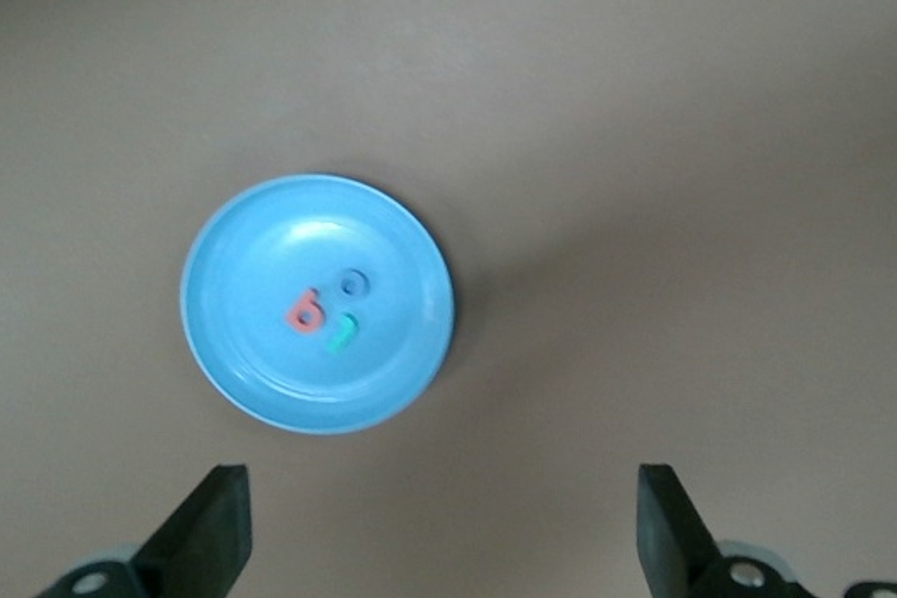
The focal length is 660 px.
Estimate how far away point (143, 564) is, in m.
0.113
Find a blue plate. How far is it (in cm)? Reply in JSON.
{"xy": [318, 308], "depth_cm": 49.9}
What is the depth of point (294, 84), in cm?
47.9
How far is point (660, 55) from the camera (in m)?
0.489
